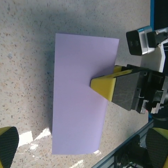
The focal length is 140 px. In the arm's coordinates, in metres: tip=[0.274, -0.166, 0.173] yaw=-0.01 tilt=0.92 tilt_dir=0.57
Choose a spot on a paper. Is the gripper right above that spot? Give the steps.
Paper: pixel (78, 108)
Where the gripper would land: (2, 104)
Offset right in the image ≈ 0.088 m
Offset up in the image ≈ -0.008 m
Image right, in the arm's axes = (cos(yaw), sin(yaw)) = (cos(-0.01), sin(-0.01)) = (1.000, -0.010)
Image up, in the arm's axes = (-sin(yaw), cos(yaw)) = (0.010, 1.000)
Move = offset right * image right + offset up * image up = 0.088 * (1.000, -0.010) + (-0.008) * (0.010, 1.000) = (0.088, -0.009) m
New position = tip + move = (0.274, -0.166) + (0.088, -0.009) = (0.362, -0.175) m
Length of the move = sqrt(0.088^2 + (-0.009)^2) = 0.088 m
Lined up (within 0.02 m)? 0.088 >= 0.02, so no
